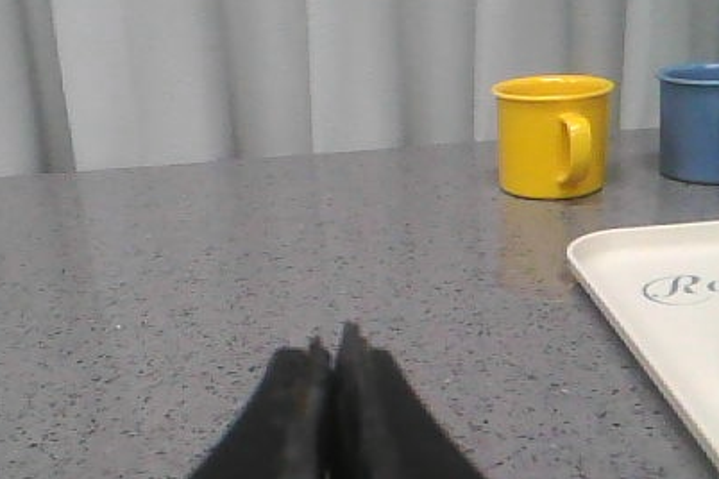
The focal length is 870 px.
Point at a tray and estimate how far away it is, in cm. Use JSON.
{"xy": [666, 283], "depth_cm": 41.3}
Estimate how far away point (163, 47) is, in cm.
69.5
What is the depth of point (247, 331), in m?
0.402
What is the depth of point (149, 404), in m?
0.344
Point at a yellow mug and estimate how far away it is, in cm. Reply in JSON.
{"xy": [555, 113], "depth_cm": 53.2}
